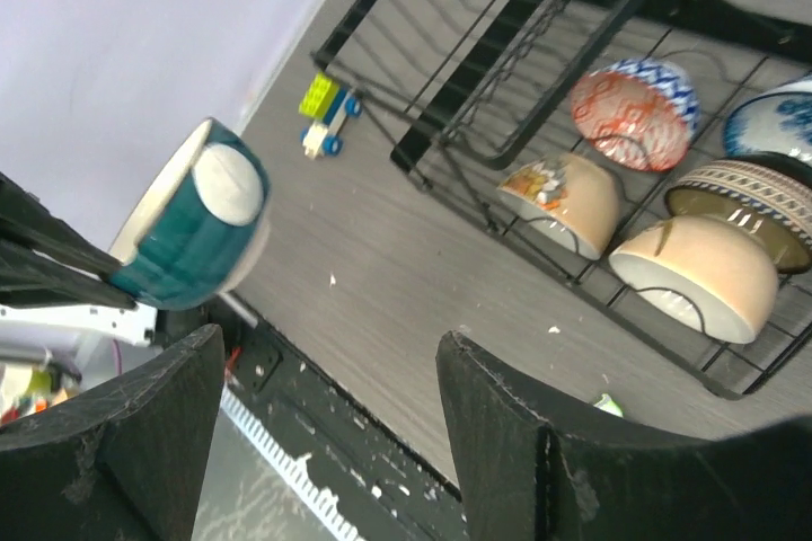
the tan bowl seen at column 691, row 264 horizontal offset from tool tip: Right: 0.257 m.
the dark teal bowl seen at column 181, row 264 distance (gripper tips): 0.124 m.
